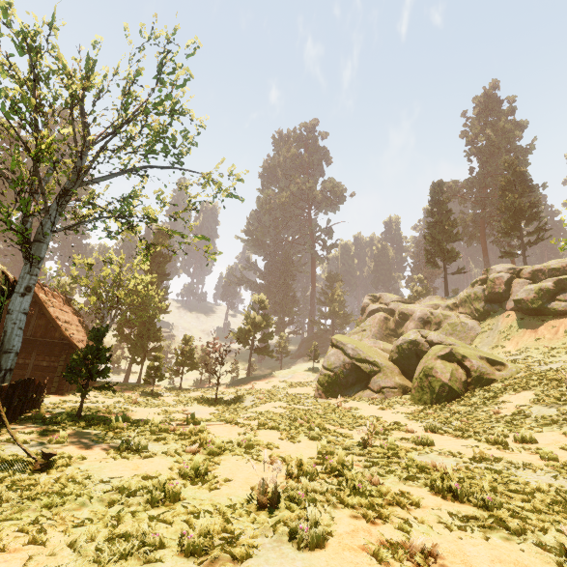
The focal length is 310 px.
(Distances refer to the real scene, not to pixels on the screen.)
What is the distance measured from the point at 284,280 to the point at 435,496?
6259 centimetres

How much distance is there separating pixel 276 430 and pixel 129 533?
8.46 metres

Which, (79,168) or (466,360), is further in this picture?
(466,360)

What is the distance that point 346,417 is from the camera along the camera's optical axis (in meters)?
15.2

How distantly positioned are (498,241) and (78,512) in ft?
202

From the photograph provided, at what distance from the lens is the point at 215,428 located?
11357 millimetres

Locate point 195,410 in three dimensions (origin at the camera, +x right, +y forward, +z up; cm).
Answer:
(-596, 2079, -858)

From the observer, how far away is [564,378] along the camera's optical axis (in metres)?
15.5

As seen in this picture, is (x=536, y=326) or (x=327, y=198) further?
(x=327, y=198)

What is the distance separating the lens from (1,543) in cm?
358

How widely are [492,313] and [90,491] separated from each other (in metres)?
31.1

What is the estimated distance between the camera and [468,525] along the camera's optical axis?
194 inches

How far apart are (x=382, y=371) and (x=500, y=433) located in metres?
11.0

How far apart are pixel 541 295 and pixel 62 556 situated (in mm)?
29300

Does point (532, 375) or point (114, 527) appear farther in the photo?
point (532, 375)

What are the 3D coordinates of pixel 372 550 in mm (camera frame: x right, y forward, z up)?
(1199, 4178, -3608)

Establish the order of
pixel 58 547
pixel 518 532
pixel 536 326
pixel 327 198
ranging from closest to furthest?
pixel 58 547, pixel 518 532, pixel 536 326, pixel 327 198

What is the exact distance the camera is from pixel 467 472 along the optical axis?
7566 mm

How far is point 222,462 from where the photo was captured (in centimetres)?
749

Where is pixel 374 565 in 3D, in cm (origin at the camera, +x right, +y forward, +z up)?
(112, 384, -350)

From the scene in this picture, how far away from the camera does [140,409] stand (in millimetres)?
19869

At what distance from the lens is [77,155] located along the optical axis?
13128 millimetres

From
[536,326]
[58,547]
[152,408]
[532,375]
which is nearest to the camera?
[58,547]
